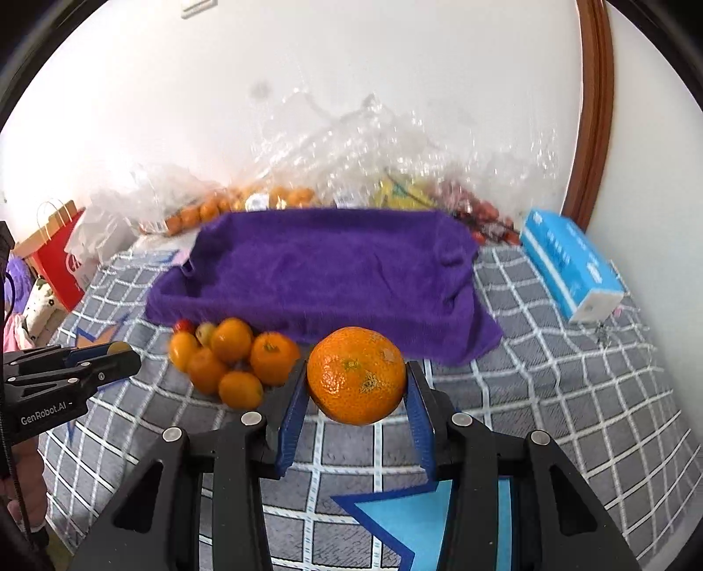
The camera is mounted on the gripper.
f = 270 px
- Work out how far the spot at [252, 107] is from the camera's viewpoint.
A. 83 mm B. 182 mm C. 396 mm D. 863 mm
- C. 396 mm
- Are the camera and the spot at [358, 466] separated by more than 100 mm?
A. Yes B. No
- A. Yes
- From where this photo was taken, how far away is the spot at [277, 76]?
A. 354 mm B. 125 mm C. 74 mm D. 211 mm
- A. 354 mm
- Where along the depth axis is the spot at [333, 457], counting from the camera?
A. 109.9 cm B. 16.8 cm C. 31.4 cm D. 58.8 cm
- B. 16.8 cm
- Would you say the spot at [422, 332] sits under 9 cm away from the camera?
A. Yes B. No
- B. No
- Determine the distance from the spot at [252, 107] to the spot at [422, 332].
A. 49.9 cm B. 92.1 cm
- A. 49.9 cm
